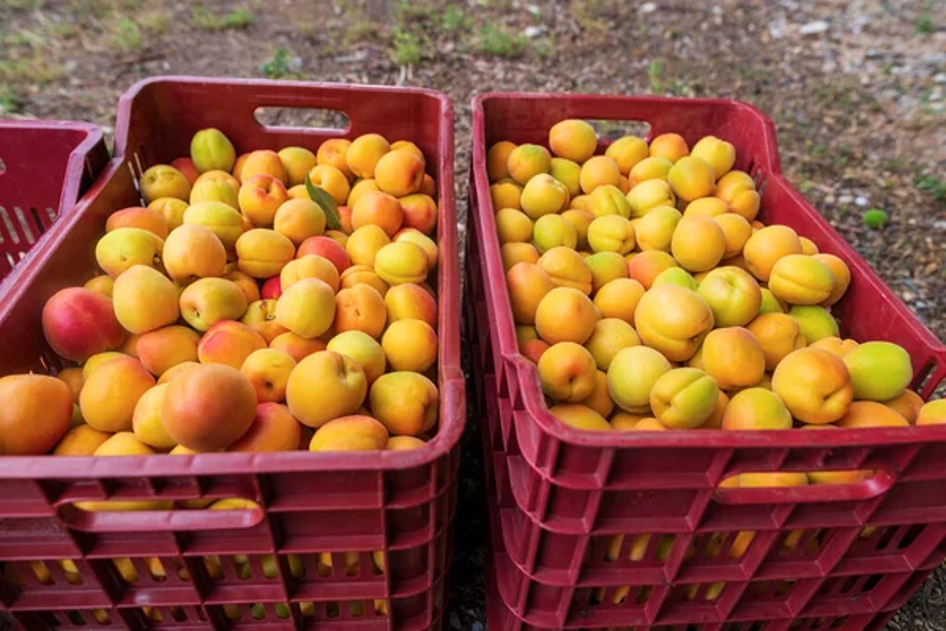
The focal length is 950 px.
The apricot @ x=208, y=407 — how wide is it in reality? About 4.4 cm.
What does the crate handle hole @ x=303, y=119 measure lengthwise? About 11.1 cm.
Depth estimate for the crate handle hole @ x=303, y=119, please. About 107.4 cm.
